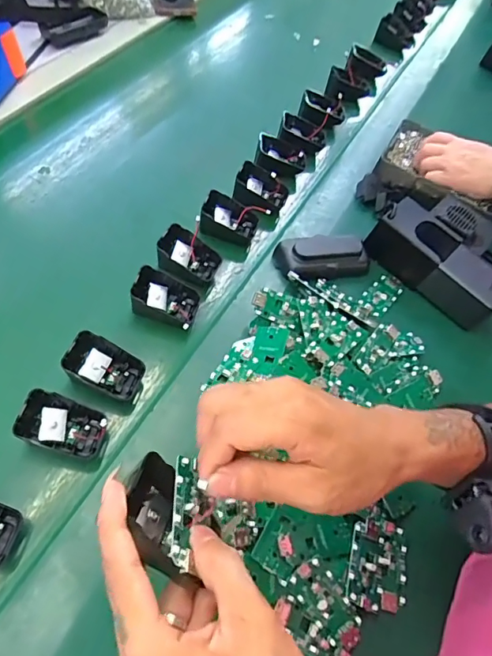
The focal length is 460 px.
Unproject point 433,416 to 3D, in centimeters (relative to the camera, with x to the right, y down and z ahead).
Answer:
(12.2, 5.9, 31.8)

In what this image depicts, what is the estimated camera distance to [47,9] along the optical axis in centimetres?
73.8

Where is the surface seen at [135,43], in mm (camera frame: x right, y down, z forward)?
(-202, -512, 807)

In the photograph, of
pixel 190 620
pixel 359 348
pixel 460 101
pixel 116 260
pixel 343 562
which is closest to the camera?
pixel 190 620

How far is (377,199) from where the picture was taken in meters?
0.611

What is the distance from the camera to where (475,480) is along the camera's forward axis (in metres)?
0.320

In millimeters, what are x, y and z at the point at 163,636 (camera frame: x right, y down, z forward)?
(-36, 131, 196)

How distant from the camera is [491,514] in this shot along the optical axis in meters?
0.301

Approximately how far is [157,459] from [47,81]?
2.581 feet

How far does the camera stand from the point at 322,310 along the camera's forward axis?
0.475 metres

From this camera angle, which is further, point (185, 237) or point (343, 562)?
point (185, 237)

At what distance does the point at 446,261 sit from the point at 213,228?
0.848 feet

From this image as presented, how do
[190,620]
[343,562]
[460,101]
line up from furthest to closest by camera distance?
[460,101] → [343,562] → [190,620]

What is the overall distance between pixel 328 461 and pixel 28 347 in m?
0.427

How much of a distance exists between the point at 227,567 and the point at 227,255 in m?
0.377

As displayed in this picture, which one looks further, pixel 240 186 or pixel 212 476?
pixel 240 186

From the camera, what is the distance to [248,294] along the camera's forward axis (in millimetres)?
501

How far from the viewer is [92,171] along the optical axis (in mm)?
575

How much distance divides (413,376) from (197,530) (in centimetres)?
31.0

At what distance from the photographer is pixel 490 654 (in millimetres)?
298

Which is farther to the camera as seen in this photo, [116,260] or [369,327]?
[116,260]

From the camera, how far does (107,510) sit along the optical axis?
0.724ft

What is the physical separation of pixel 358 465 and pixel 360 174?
504mm
